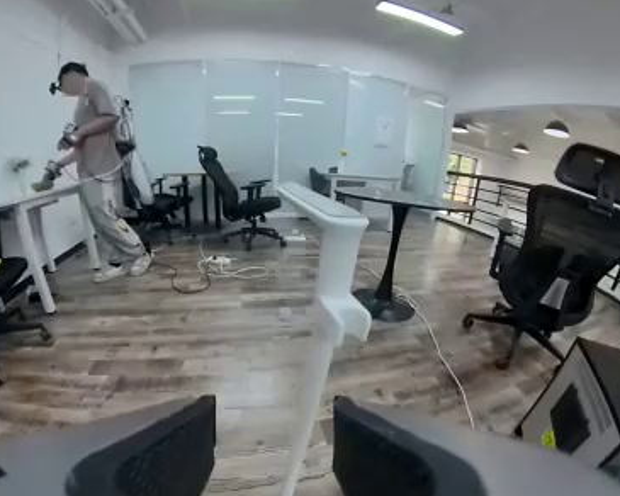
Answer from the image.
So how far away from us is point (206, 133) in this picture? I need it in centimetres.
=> 337.4 cm
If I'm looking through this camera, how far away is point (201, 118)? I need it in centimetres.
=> 329.3 cm
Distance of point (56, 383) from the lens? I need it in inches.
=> 27.5 in
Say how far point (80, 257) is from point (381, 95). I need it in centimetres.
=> 474.8 cm
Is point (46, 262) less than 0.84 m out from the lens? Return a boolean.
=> false
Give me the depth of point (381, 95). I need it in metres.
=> 3.940 m
